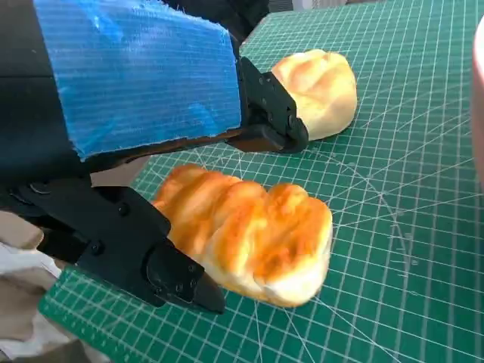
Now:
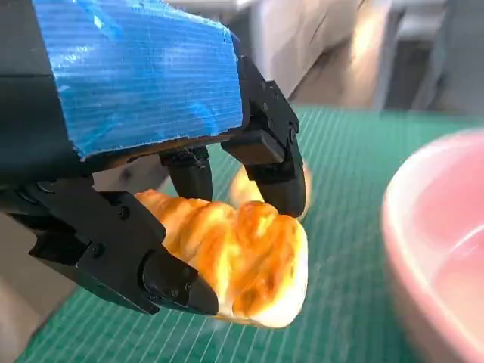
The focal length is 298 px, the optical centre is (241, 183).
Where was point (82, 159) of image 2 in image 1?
on the gripper
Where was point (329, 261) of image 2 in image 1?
[390, 161]
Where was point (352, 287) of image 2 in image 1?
[423, 189]
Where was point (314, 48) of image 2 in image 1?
out of view
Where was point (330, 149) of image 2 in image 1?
[388, 36]
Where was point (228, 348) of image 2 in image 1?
hidden
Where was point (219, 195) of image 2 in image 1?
hidden
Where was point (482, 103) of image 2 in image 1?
out of view
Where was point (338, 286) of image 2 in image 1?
[404, 189]
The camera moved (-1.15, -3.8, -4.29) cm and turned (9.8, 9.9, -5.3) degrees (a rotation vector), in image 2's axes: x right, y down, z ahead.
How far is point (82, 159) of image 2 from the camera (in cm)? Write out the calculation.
Same point in image 1: it moves with the camera, so can't triangulate
Depth ≈ 5.8 cm
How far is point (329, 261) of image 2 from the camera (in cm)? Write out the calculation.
Same point in image 1: (390, 161)
Lens distortion: small
Without the rotation = (390, 161) rotated by (-9.8, -9.9, 5.3) degrees = (330, 223)
Shift in y = 223 − 261 = -38 px
Pixels from centre = 223 − 183 = 40 px
Depth = (focal length × move down − pixels from centre × move ahead) / shift = (298 × (-3.8) − 40 × (-4.29)) / (-38) = (-1132.4 − (-171.6)) / (-38) = -960.8 / (-38) = 25.3 cm
